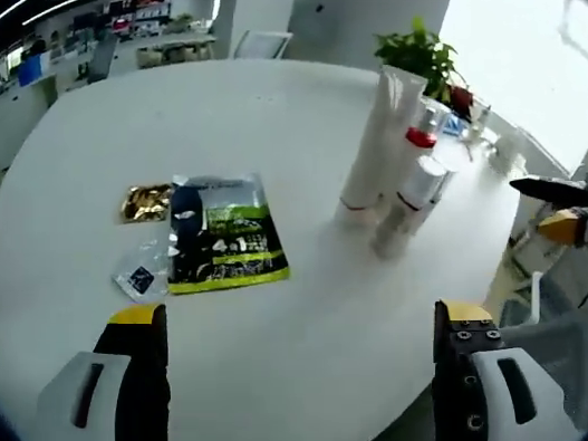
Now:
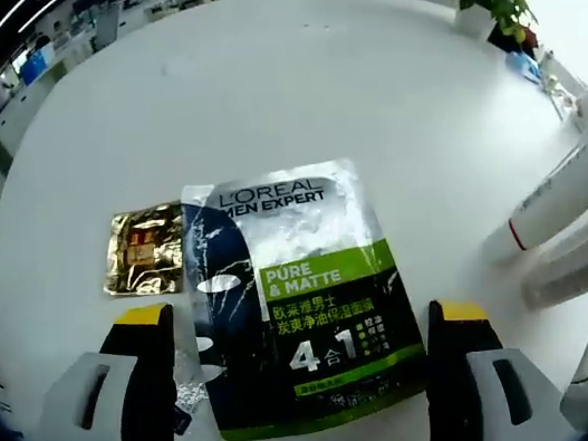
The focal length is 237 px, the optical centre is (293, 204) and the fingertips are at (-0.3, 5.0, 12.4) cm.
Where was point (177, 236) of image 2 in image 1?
[167, 197]
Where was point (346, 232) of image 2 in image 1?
[249, 200]
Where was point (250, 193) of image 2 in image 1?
[206, 182]
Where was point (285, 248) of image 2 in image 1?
[219, 203]
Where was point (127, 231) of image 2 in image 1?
[138, 194]
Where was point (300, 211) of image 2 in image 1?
[229, 190]
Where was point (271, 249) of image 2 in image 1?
[213, 203]
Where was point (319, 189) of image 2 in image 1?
[239, 183]
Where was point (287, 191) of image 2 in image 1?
[224, 183]
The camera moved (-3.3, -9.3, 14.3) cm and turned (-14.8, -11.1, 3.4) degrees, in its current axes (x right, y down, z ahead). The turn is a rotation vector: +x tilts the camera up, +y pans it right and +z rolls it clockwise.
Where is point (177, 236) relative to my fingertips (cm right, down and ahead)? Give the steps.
Match in image 1: (167, 197)
Lens distortion: noticeable, but triangulation still works here
Without the rotation = (167, 197) rotated by (14.8, 11.1, -3.4) degrees = (216, 143)
Disparity in y = 143 - 236 = -93 px
Pixels from centre = 143 - 204 = -61 px
Depth = (focal length * move down - pixels from centre * move ahead) / disparity = (237 * (-9.3) - (-61) * 14.3) / (-93) = (-2204.1 - (-872.3)) / (-93) = -1331.8 / (-93) = 14.3 cm
Right of the camera: about -7.7 cm
Down from the camera: about 2.1 cm
Offset = (right, down, depth) - fingertips = (-7.7, 2.1, 14.3) - (-0.3, 5.0, 12.4) = (-7.4, -2.9, 1.9) cm
Would the fingertips close on that exact spot? no
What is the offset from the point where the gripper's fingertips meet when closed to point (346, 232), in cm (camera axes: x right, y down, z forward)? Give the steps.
Match in image 1: (249, 200)
Lens distortion: small
Without the rotation = (249, 200) rotated by (14.8, 11.1, -3.4) degrees = (293, 139)
Disparity in y = 139 - 232 = -93 px
Pixels from centre = 139 - 204 = -65 px
Depth = (focal length * move down - pixels from centre * move ahead) / disparity = (237 * (-9.3) - (-65) * 14.3) / (-93) = (-2204.1 - (-929.5)) / (-93) = -1274.6 / (-93) = 13.7 cm
Right of the camera = (x - centre x) * depth / focal length = (346 - 293) * 13.7 / 237 = 3.1 cm
Down from the camera = (y - centre y) * depth / focal length = (232 - 204) * 13.7 / 237 = 1.6 cm
Offset = (right, down, depth) - fingertips = (3.1, 1.6, 13.7) - (-0.3, 5.0, 12.4) = (3.4, -3.4, 1.3) cm
Would the fingertips close on that exact spot? no
